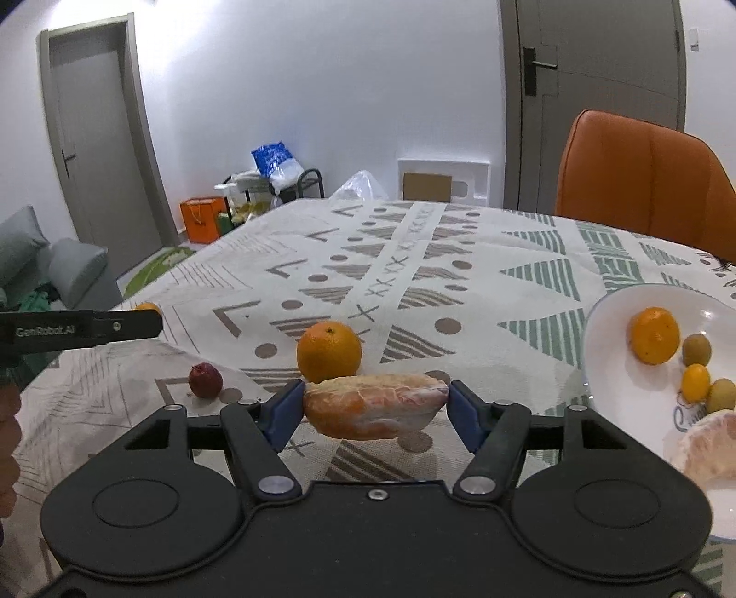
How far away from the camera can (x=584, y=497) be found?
0.05 m

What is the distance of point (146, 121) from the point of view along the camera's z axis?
1.85 metres

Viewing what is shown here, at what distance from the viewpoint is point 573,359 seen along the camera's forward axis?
203 millimetres

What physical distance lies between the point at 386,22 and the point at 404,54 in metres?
0.20

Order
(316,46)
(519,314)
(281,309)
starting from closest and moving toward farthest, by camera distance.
(519,314) < (281,309) < (316,46)

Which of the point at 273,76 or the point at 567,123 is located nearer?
the point at 567,123

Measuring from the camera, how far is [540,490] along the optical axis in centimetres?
5.1

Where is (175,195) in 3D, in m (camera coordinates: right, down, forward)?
(-1.616, -0.862, 2.304)

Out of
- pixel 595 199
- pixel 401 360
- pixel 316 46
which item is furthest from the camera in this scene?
pixel 316 46

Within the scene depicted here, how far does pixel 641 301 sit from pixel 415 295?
0.18 metres

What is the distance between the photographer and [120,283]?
2.01 m

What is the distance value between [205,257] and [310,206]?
0.18 meters

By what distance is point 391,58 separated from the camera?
4.372 feet

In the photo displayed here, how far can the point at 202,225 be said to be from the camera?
2.24 metres

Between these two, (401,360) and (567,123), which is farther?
(567,123)

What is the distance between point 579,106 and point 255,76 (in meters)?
1.74

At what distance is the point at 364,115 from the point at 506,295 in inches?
63.32

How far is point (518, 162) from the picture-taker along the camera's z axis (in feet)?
4.59

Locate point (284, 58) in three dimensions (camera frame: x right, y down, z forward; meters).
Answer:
(-0.516, -1.355, 1.490)

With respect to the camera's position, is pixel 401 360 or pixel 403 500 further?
pixel 401 360

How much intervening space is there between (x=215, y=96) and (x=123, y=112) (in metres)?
0.83

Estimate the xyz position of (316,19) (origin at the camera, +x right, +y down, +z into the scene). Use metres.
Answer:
(-0.320, -1.475, 1.303)

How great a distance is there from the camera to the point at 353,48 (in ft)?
4.46
